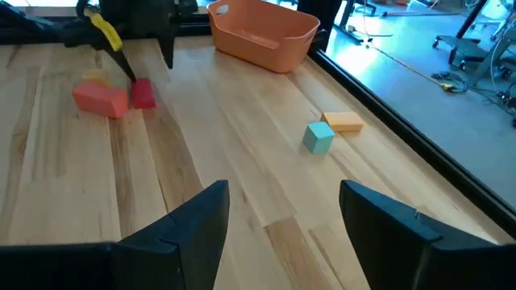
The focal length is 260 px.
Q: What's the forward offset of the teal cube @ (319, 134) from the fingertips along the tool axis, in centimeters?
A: Roughly 24.1 cm.
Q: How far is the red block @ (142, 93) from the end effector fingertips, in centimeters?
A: Something like 34.6 cm.
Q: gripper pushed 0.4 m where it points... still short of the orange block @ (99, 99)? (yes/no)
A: No
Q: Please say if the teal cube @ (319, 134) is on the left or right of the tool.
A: Right for the teal cube @ (319, 134).
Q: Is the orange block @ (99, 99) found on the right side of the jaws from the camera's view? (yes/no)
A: No
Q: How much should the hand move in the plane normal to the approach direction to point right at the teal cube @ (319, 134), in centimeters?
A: You'd move 6.4 cm right and 5.4 cm down.
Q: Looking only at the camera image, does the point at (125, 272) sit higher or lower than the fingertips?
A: The point at (125, 272) is lower in the camera image.
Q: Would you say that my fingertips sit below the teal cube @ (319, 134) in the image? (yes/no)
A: Yes.
